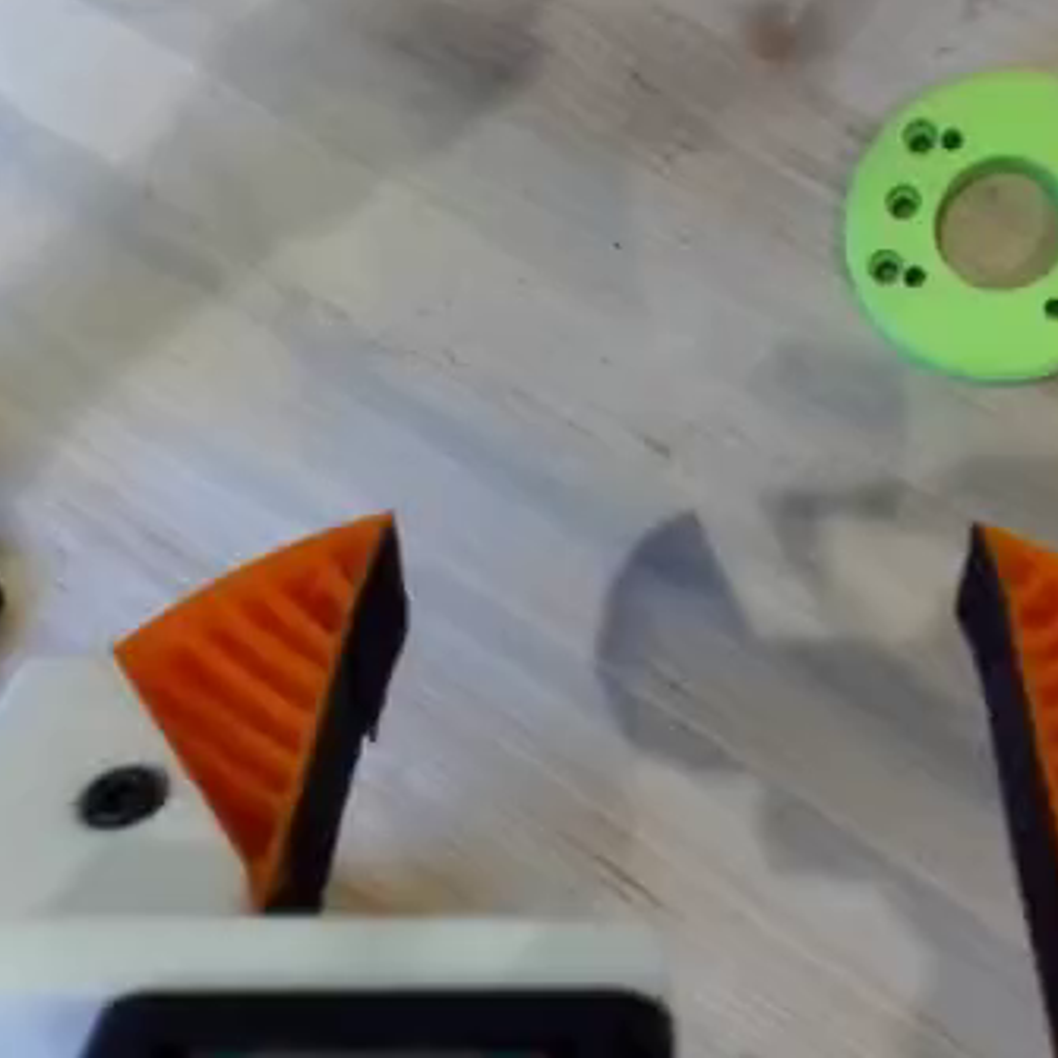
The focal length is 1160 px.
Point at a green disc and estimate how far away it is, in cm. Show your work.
Pixel: (1005, 225)
Edge pixels: (1005, 74), (1005, 380)
Apparent size = 380 - 74 = 306 px
True size: about 8.7 cm
Depth = focal length * true size / apparent size = 1160 * 8.7 / 306 = 33.0 cm
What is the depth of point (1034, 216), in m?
0.343
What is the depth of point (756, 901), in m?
0.368
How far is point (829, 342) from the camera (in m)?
0.359
